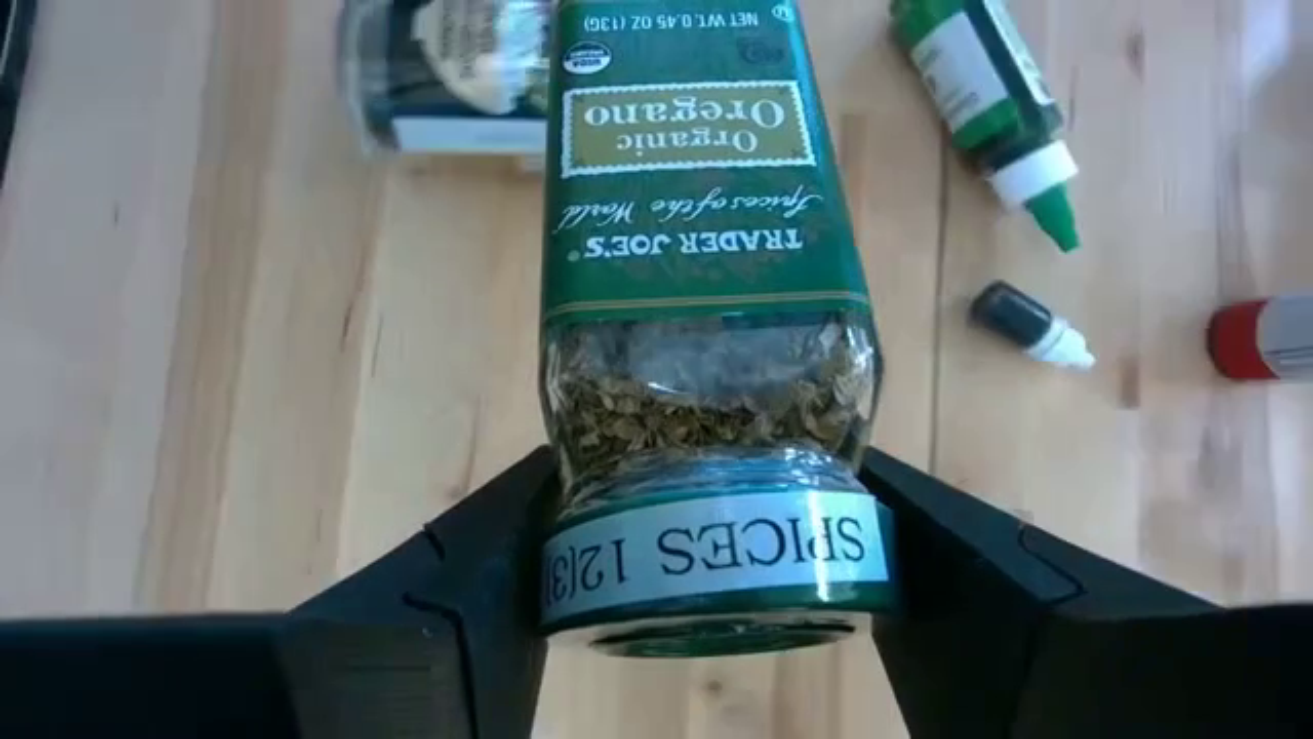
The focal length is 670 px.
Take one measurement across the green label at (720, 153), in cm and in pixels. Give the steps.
Actual size ~ 3.9 cm
Edge pixels: (551, 162), (831, 148)
Size in the image = sqrt((831 - 551)**2 + (162 - 148)**2) = 280 px
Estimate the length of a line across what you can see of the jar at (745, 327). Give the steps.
Actual size ~ 4.0 cm
Edge pixels: (542, 329), (872, 326)
Size in the image = sqrt((872 - 542)**2 + (329 - 326)**2) = 330 px
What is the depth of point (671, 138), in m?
0.091
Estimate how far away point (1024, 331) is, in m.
0.251
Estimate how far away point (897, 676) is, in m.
0.087
